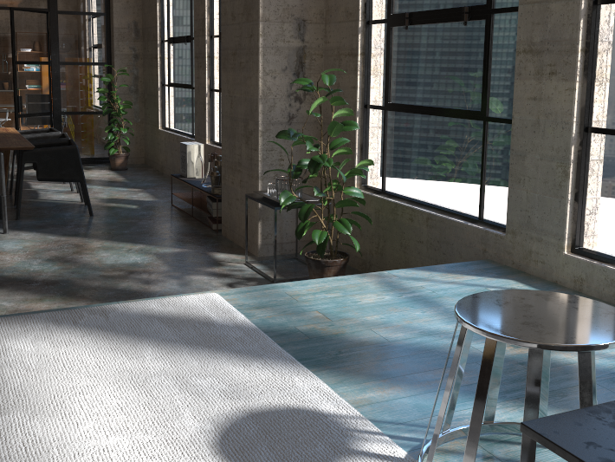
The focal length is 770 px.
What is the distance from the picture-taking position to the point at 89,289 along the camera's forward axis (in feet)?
17.6

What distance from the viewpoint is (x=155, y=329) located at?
10.6 feet

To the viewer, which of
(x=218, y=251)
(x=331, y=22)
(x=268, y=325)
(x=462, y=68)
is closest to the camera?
(x=268, y=325)

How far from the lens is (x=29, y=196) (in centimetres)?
904

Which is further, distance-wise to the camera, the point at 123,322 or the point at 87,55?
the point at 87,55

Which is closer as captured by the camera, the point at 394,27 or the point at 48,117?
the point at 394,27

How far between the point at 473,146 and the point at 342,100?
36.0 inches

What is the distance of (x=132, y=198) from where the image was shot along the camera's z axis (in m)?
8.98

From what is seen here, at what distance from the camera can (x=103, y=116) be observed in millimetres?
11989

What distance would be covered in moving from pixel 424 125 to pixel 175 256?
2.40m

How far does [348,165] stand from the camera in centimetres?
601

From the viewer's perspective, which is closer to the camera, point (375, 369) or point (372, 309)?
point (375, 369)

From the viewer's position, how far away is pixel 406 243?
210 inches

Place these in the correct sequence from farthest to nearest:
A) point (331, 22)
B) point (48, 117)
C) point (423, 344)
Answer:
point (48, 117) → point (331, 22) → point (423, 344)

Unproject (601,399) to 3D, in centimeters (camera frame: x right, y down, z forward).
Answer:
(100, 57, 264)

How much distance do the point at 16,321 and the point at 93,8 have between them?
30.7ft

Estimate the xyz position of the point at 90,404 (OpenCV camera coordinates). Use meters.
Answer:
(-0.70, 0.56, 2.52)

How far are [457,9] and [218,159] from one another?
11.2ft

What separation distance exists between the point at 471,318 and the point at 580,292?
2164 millimetres

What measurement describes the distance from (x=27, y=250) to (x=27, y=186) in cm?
358

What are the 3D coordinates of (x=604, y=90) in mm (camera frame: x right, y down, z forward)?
(1450, -686, 3720)

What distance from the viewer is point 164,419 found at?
243cm

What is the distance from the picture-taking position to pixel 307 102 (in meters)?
6.27
